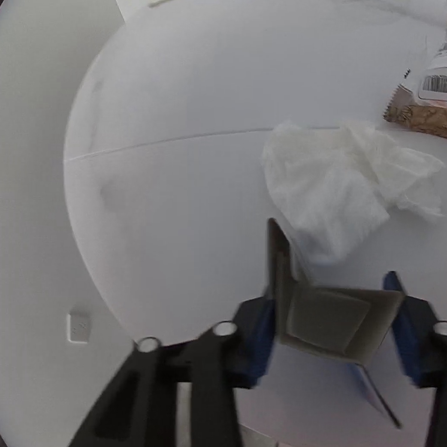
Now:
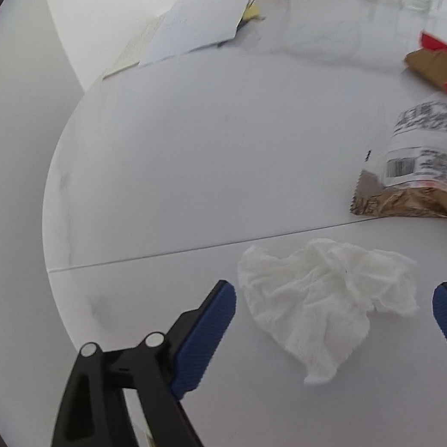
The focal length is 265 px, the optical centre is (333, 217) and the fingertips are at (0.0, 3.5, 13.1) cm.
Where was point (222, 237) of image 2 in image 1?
[252, 124]
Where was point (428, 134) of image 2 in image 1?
out of view
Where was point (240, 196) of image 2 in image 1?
[276, 94]
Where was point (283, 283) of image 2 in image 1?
[308, 154]
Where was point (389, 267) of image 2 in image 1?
[418, 163]
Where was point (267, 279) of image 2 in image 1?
[293, 150]
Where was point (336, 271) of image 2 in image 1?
[365, 152]
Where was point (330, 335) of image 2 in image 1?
[347, 210]
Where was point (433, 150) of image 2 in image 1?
out of view
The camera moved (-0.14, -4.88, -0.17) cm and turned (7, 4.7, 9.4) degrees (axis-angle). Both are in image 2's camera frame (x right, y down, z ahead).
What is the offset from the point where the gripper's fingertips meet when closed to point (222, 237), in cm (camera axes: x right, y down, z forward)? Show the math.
In image 1: (252, 124)
Lens distortion: too large to triangulate
Depth by eye: about 18.2 cm
Right of the camera: about -8.1 cm
Down from the camera: about 1.5 cm
Offset = (right, down, depth) - fingertips = (-8.1, 1.5, 18.2) - (0.0, 3.5, 13.1) = (-8.1, -2.0, 5.1) cm
If I closed now, would that point be between the fingertips? no
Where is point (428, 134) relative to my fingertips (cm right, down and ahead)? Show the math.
In image 1: out of view, so can't triangulate
Depth by eye: about 16.9 cm
Right of the camera: about 6.6 cm
Down from the camera: about -5.7 cm
Offset = (right, down, depth) - fingertips = (6.6, -5.7, 16.9) - (0.0, 3.5, 13.1) = (6.6, -9.2, 3.8) cm
If I closed now, would that point be between the fingertips? no
